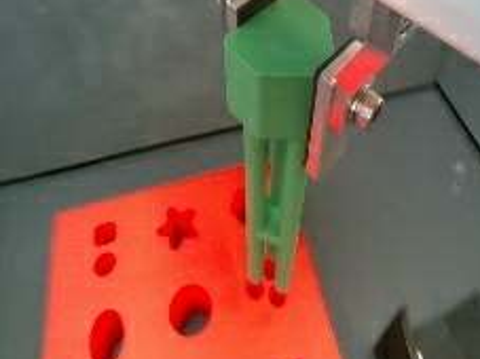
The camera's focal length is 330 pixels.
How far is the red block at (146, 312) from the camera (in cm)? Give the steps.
True span ≈ 23.6 cm
Edge pixels: (47, 312), (326, 312)
Apparent span = 326 − 47 = 279 px
Depth = focal length × true span ÷ apparent span = 330 × 23.6 ÷ 279 = 27.9 cm
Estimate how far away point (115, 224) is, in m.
0.319
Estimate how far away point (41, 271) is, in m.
0.347
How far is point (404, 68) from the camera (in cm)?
49.0
